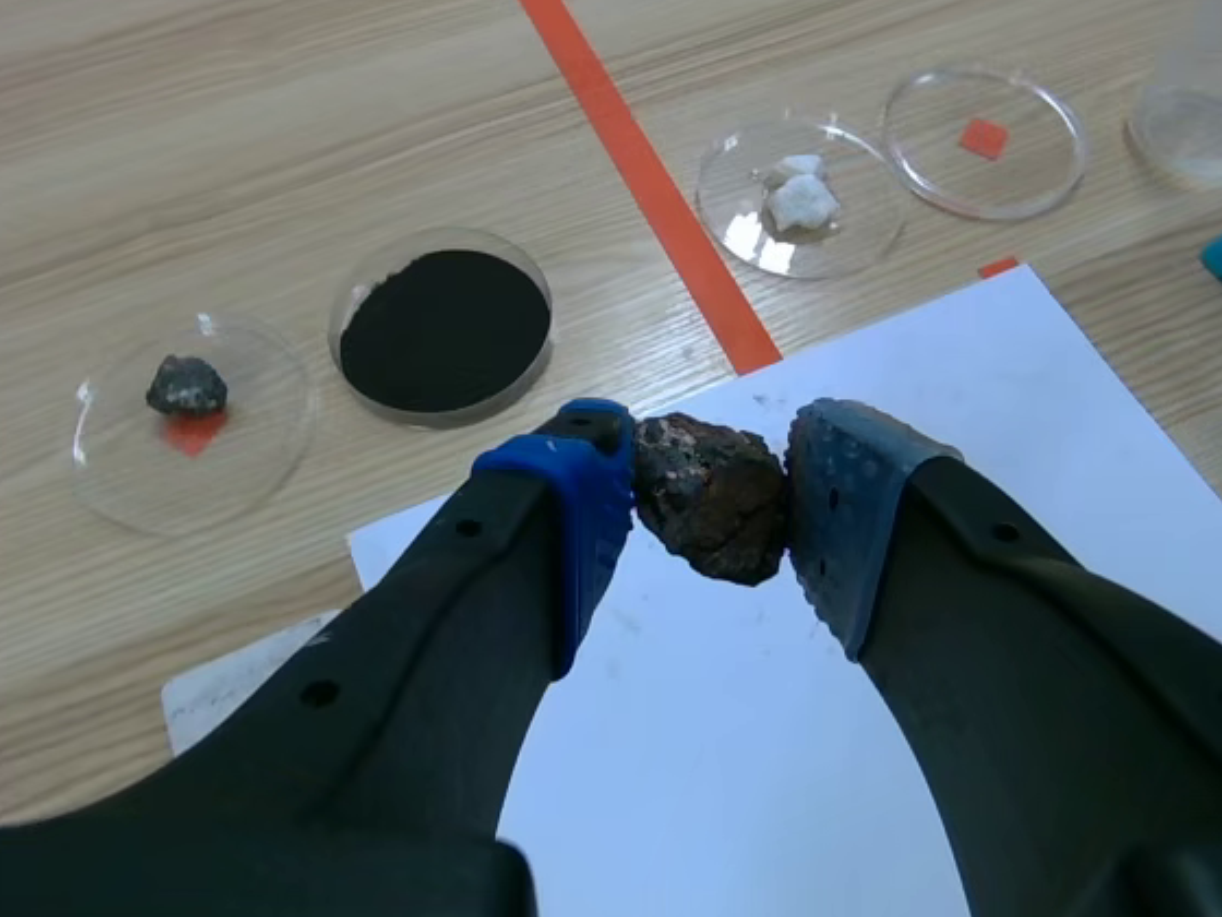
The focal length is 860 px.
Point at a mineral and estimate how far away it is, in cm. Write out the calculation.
Position in the image: (708, 511)
Endpoints: (707, 578), (713, 425)
Apparent size = sqrt((713 - 707)**2 + (578 - 425)**2) = 153 px
True size ~ 2.6 cm
Distance from the camera = focal length * true size / apparent size = 860 * 2.6 / 153 = 14.6 cm
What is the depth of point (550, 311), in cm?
35.0
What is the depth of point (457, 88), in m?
0.414
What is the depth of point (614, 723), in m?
0.280
